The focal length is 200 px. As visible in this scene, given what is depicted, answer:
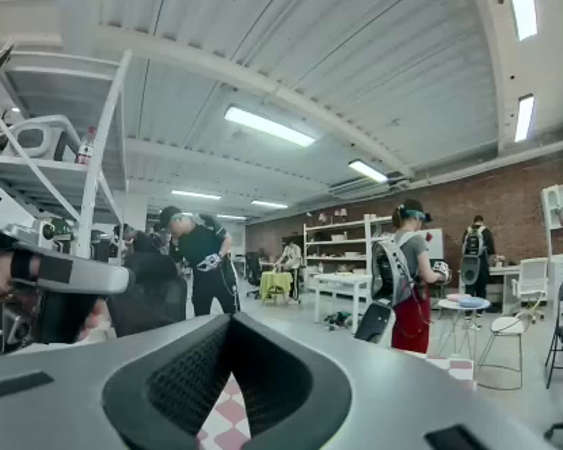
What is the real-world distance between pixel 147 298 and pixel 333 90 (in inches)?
104.70

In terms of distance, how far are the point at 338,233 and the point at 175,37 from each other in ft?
17.32

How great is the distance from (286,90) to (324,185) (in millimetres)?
3507

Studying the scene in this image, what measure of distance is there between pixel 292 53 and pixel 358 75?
766mm

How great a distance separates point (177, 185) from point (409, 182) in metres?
5.46

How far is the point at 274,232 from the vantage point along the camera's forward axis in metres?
6.06

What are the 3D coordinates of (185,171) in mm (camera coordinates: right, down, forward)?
(-2116, -1207, 4103)

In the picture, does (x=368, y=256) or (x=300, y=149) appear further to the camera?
(x=368, y=256)

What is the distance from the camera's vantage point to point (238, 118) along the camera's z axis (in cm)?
196.8

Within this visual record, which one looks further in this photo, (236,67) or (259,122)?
(259,122)

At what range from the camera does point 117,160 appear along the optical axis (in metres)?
1.21

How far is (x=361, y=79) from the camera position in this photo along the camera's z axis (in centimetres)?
191.5

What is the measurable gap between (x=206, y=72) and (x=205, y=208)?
4.11 meters

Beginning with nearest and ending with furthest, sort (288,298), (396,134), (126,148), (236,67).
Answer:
1. (236,67)
2. (126,148)
3. (396,134)
4. (288,298)

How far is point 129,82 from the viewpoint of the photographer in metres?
1.50

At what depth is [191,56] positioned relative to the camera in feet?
4.36

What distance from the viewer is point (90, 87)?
21.54 inches

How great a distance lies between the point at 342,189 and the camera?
5208 millimetres

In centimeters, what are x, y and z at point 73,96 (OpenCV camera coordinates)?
(-98.1, -64.2, 56.0)

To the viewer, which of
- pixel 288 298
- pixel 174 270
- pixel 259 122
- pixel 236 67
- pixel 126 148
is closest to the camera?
pixel 174 270

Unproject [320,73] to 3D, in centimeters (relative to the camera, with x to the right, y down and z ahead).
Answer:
(47.6, -154.1, 185.0)

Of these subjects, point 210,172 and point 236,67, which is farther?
point 210,172

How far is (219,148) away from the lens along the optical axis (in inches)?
129.95
